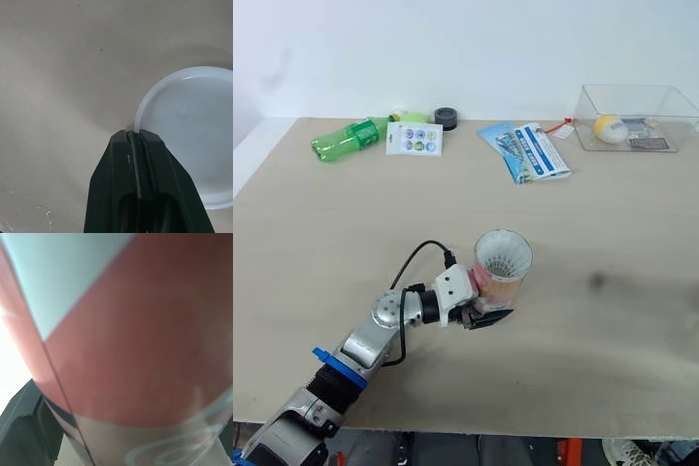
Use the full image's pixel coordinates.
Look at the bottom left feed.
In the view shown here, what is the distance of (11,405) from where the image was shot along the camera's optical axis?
0.061 metres

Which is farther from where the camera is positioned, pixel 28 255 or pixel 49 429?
pixel 49 429

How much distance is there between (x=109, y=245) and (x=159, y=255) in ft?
0.034

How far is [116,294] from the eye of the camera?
41 millimetres

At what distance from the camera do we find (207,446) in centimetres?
6.7

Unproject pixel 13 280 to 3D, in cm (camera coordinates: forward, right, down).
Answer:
(4.5, -2.5, -1.6)

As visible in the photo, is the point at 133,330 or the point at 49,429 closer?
the point at 133,330

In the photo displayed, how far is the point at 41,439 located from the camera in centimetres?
6.3

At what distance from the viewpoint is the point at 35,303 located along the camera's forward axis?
4.6 cm

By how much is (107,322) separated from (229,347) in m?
0.032

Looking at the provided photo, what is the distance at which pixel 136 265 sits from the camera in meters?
0.039

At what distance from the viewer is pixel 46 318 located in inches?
1.83

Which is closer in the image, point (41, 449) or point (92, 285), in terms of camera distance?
point (92, 285)

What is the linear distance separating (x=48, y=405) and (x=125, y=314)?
0.136 ft

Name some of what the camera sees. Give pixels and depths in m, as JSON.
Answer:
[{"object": "tube", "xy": [126, 340], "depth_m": 0.045}]

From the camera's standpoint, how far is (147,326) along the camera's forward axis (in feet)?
0.142

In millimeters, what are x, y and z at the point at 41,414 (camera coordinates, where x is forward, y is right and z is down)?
(62, -25, 21)
